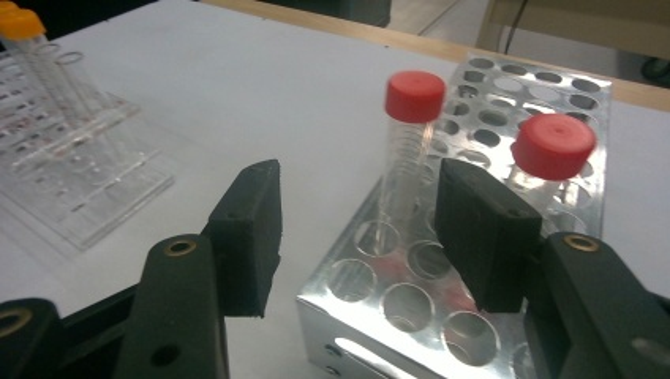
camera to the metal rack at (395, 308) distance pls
about 0.13 m
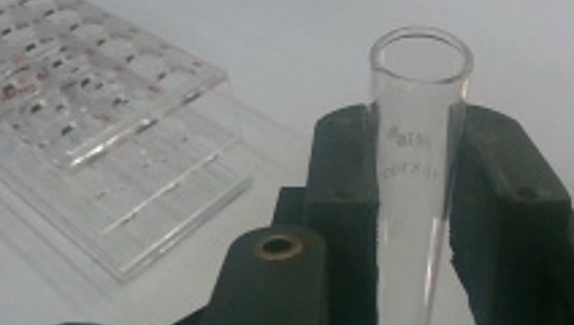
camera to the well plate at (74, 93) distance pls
about 0.27 m
